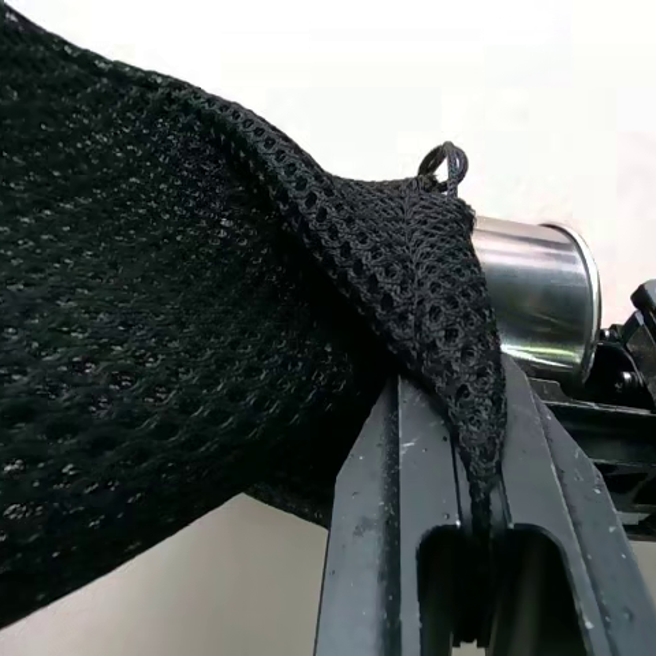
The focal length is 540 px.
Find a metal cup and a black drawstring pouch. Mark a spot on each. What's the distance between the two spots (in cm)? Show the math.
Metal cup: at (535, 294), depth ≈ 10.7 cm
Black drawstring pouch: at (137, 313), depth ≈ 7.7 cm
Gap across the image ≈ 6.5 cm
Depth gap = 10.7 − 7.7 = 3.0 cm
Distance = √(gap across the image² + depth gap²) = √(6.5² + 3.0²) = 7.2 cm
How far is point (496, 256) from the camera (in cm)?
10.8
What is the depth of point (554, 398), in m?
0.100
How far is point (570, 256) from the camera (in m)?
0.115
